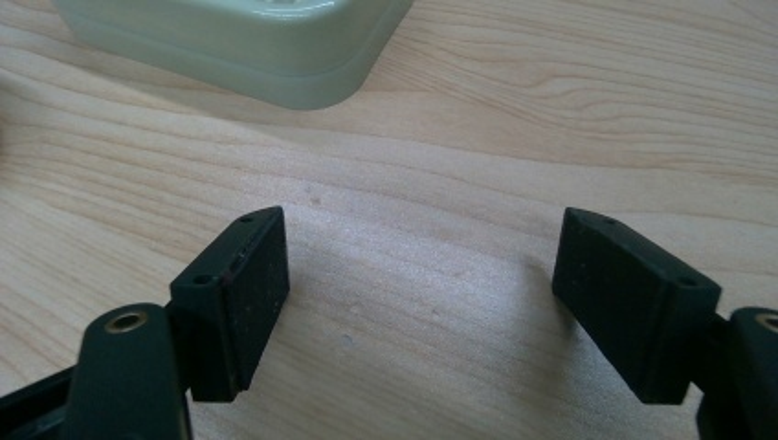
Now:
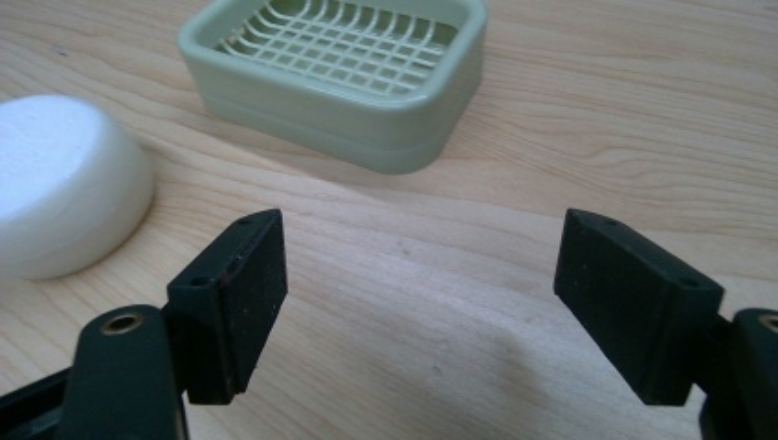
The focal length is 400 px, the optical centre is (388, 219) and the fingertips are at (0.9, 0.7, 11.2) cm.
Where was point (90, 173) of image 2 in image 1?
out of view
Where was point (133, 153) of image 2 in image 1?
out of view
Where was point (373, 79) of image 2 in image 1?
out of view
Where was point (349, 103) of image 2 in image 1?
[240, 14]
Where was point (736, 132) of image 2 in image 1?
[690, 59]
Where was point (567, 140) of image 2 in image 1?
[509, 68]
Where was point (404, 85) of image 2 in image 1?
out of view
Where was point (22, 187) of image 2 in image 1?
out of view
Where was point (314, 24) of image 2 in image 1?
out of view
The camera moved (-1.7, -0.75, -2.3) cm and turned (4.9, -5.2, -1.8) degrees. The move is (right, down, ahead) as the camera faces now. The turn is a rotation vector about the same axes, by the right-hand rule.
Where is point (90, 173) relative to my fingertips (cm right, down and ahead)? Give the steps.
Match in image 1: out of view, so can't triangulate
Depth by eye ≈ 12.9 cm
Right of the camera = (x − centre x) × depth / focal length = (90 − 388) × 12.9 / 400 = -9.6 cm
Down from the camera = (y − centre y) × depth / focal length = (173 − 219) × 12.9 / 400 = -1.5 cm
Offset = (right, down, depth) − fingertips = (-9.6, -1.5, 12.9) − (0.9, 0.7, 11.2) = (-10.5, -2.2, 1.7) cm
Between the fingers? no
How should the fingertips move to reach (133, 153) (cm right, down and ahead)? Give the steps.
Match in image 1: out of view, so can't triangulate
Depth by eye ≈ 14.6 cm
Right of the camera = (x − centre x) × depth / focal length = (133 − 388) × 14.6 / 400 = -9.3 cm
Down from the camera = (y − centre y) × depth / focal length = (153 − 219) × 14.6 / 400 = -2.4 cm
Offset = (right, down, depth) − fingertips = (-9.3, -2.4, 14.6) − (0.9, 0.7, 11.2) = (-10.2, -3.1, 3.4) cm
Between the fingers? no
